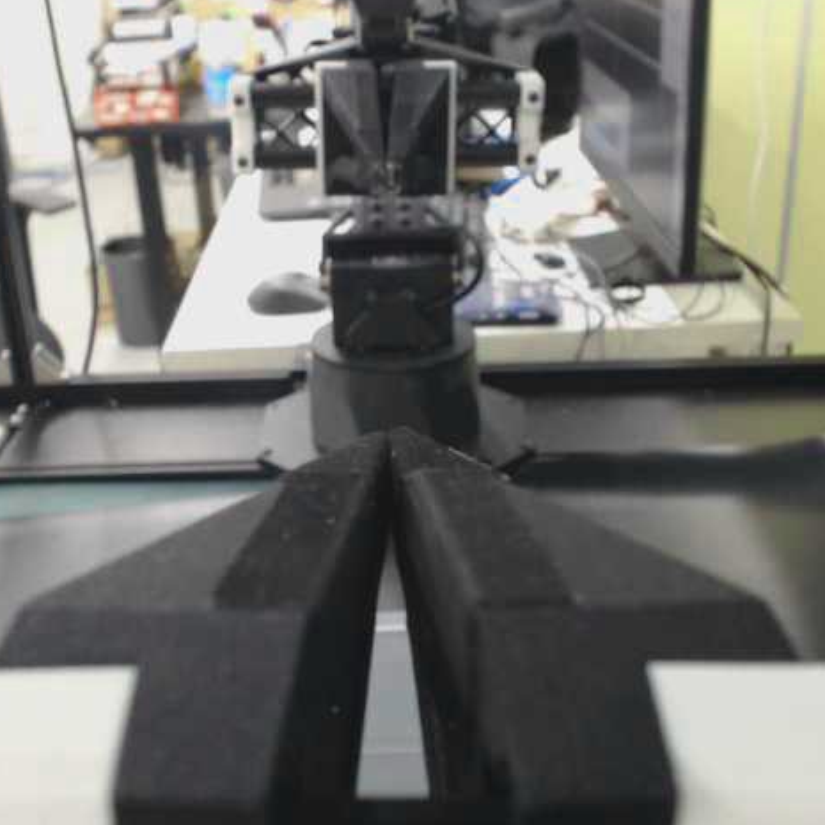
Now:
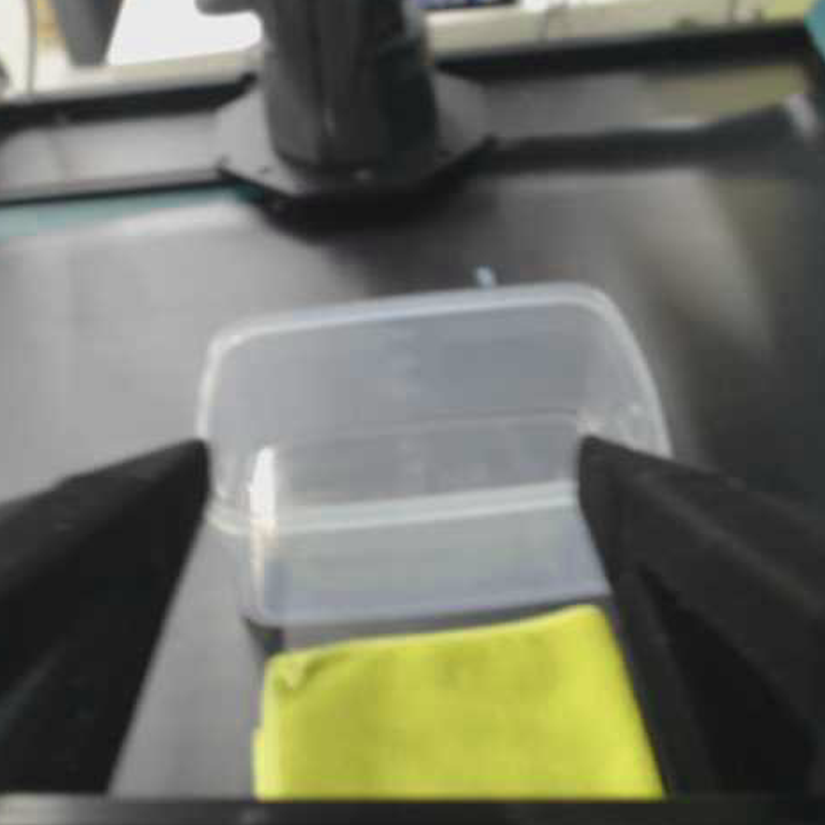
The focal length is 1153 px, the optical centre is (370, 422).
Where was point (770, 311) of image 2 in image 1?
[816, 646]
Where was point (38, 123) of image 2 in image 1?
[89, 404]
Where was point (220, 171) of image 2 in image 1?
[262, 463]
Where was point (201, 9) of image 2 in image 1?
[254, 308]
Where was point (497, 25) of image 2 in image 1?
[537, 343]
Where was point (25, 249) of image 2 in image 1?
[61, 524]
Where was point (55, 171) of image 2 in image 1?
[100, 451]
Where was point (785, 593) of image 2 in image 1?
on the gripper
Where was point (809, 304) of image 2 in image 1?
out of view
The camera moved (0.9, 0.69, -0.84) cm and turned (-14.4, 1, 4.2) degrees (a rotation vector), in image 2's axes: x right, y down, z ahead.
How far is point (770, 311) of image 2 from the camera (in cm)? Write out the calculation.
In image 1: (816, 646)
Lens distortion: small
Without the rotation = (816, 646) rotated by (14.4, -1, -4.2) degrees = (792, 321)
Shift in x = 792 - 770 = 22 px
Pixels from centre = 792 - 370 = 422 px
Depth = (focal length * move right - pixels from centre * move ahead) / shift = (1153 * 0.9 - 422 * (-0.84)) / 22 = (1037.7 - (-354.48)) / 22 = 1392.18 / 22 = 63.3 cm
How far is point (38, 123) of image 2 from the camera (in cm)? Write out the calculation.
In image 1: (89, 404)
Lens distortion: small
Without the rotation = (89, 404) rotated by (14.4, -1, -4.2) degrees = (46, 129)
Shift in x = 46 - 38 = 8 px, too small to triangulate
Estimated depth: about 91.0 cm
